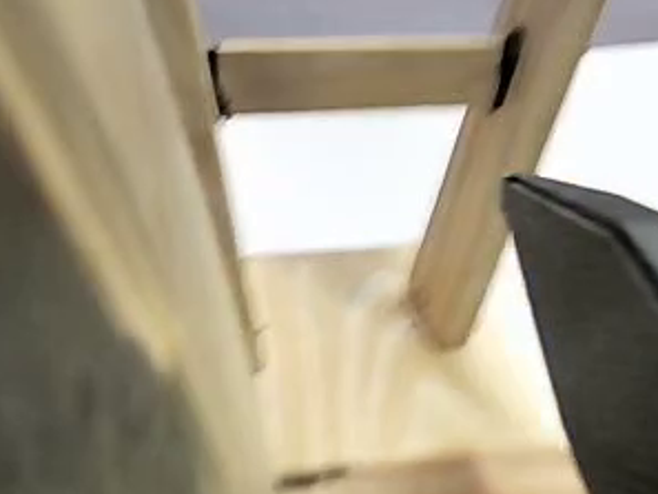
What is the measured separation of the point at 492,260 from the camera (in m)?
0.280

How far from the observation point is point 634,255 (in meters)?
0.071

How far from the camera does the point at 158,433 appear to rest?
0.208 feet

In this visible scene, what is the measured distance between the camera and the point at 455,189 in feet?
0.913

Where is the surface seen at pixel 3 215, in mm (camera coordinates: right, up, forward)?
(-24, 2, 46)

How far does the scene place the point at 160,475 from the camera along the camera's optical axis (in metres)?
0.067

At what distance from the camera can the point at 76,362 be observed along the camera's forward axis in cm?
5.6

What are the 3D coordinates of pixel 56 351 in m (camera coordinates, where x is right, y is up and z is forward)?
(-0.023, -0.009, 0.054)

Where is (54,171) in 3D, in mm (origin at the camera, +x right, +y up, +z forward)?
(-20, 6, 48)

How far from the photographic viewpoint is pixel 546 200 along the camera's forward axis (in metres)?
0.087

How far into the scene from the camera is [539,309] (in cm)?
9.3

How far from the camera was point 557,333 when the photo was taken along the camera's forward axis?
88 mm
